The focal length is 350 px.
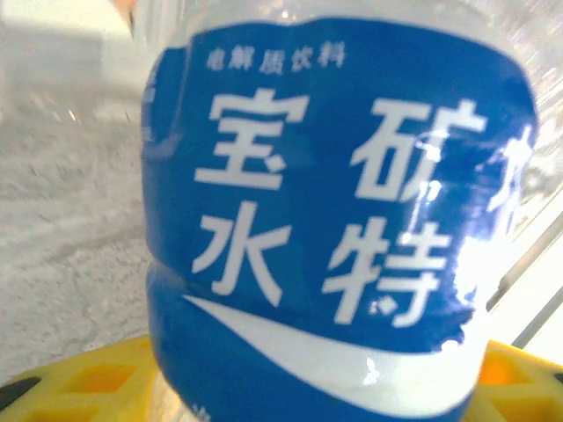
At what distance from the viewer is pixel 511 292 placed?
168 millimetres

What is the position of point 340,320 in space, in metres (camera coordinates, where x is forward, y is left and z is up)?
(0.050, -0.008, -0.016)

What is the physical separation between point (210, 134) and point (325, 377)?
4.0cm

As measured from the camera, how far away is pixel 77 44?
0.416 ft

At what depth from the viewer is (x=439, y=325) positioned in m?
0.053

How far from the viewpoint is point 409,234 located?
1.95 inches

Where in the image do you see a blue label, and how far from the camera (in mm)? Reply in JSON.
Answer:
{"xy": [333, 220], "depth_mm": 49}

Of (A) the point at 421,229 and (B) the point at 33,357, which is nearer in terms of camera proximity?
(A) the point at 421,229

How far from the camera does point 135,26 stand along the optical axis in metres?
0.131

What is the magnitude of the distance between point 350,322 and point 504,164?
34 mm

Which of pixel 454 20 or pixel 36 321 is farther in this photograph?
pixel 36 321

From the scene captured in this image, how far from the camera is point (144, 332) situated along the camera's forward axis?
0.434 feet

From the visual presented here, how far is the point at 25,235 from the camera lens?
12.4cm

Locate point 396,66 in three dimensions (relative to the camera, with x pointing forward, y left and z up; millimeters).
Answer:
(48, -15, 20)

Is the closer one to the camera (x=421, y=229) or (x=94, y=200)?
(x=421, y=229)

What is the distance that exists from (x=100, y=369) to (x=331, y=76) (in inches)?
2.66

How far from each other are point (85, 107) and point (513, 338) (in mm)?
216

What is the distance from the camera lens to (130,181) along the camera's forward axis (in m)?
0.132
